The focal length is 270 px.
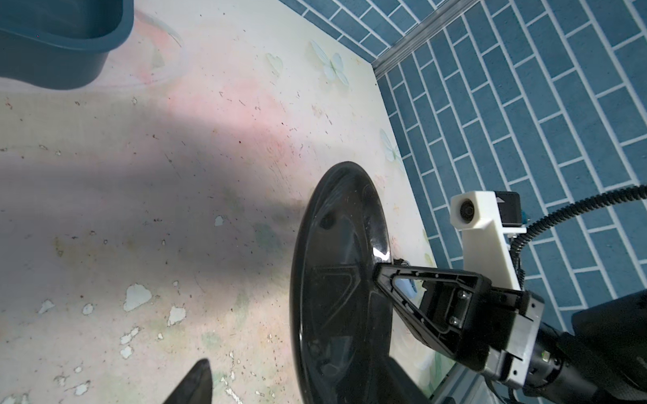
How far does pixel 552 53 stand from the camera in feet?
2.012

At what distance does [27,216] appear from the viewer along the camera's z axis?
165 mm

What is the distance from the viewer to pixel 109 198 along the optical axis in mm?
205

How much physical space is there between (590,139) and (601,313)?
49.2 centimetres

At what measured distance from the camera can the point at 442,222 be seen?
73.3 cm

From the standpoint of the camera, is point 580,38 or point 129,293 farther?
point 580,38

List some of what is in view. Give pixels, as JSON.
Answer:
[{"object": "plate", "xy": [335, 284]}]

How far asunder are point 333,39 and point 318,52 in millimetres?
106

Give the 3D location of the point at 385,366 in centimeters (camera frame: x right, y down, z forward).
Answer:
(1.9, 5.0, 8.8)

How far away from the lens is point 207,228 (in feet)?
0.861

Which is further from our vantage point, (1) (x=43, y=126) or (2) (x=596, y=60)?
(2) (x=596, y=60)

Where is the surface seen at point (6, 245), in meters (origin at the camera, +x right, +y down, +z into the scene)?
(-0.209, 0.026, 0.153)

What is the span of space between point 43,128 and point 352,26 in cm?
66.2

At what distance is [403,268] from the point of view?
0.770 feet

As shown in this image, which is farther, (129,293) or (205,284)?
(205,284)

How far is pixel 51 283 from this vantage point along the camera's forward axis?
0.536 feet

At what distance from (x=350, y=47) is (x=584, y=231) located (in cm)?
63.3

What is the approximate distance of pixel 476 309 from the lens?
21.2cm
